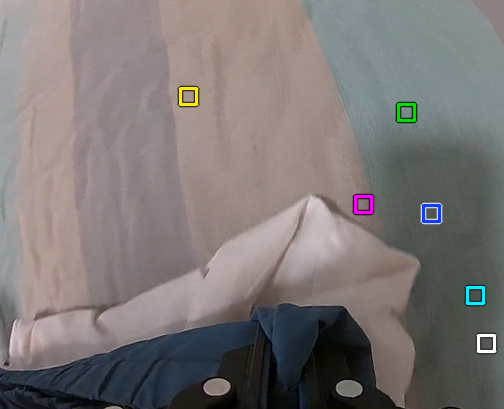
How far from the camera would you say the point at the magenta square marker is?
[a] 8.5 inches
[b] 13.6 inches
[a] 8.5 inches
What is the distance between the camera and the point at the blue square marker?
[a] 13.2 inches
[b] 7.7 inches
[b] 7.7 inches
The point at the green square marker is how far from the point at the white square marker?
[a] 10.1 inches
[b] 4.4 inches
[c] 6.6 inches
[c] 6.6 inches
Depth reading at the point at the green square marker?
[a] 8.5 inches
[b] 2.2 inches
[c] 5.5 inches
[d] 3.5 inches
[a] 8.5 inches
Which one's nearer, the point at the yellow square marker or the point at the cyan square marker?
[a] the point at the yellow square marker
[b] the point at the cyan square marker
[b] the point at the cyan square marker
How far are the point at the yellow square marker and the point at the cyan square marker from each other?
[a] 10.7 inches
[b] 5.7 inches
[a] 10.7 inches
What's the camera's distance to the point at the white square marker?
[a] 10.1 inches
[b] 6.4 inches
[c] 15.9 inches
[b] 6.4 inches
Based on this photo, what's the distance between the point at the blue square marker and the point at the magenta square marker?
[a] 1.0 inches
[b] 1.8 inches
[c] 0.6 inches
[b] 1.8 inches
